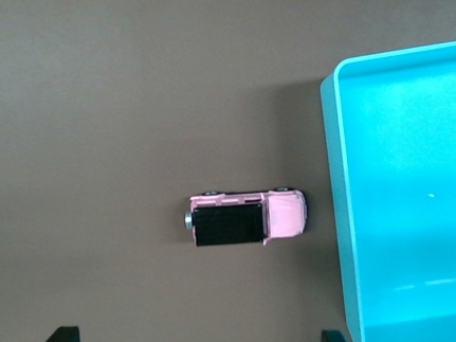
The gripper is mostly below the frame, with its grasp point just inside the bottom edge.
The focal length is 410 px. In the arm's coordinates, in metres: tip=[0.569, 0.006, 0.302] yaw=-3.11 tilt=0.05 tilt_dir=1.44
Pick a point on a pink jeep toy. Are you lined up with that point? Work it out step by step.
Pink jeep toy: pixel (236, 217)
Spot straight below the gripper: (220, 204)
Offset right in the image ~ 0.017 m
Offset up in the image ~ -0.014 m
Image right, in the arm's axes = (cos(yaw), sin(yaw)) = (cos(-3.11), sin(-3.11)) = (-1.000, -0.032)
Image up, in the arm's axes = (-sin(yaw), cos(yaw)) = (0.032, -1.000)
Move = offset right * image right + offset up * image up = 0.017 * (-1.000, -0.032) + (-0.014) * (0.032, -1.000) = (-0.017, 0.013) m
New position = tip + move = (0.569, 0.006) + (-0.017, 0.013) = (0.552, 0.019) m
Distance to move = sqrt((-0.017)**2 + 0.013**2) = 0.021 m
Lined up (within 0.02 m)? 0.021 >= 0.02, so no
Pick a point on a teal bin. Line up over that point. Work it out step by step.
Teal bin: pixel (445, 132)
Spot straight below the gripper: (220, 204)
Offset right in the image ~ 0.251 m
Offset up in the image ~ 0.068 m
Image right, in the arm's axes = (cos(yaw), sin(yaw)) = (cos(-3.11), sin(-3.11)) = (-1.000, -0.032)
Image up, in the arm's axes = (-sin(yaw), cos(yaw)) = (0.032, -1.000)
Move = offset right * image right + offset up * image up = 0.251 * (-1.000, -0.032) + 0.068 * (0.032, -1.000) = (-0.249, -0.076) m
New position = tip + move = (0.569, 0.006) + (-0.249, -0.076) = (0.320, -0.070) m
Distance to move = sqrt((-0.249)**2 + (-0.076)**2) = 0.260 m
Lined up already (within 0.02 m)? 0.260 >= 0.02, so no
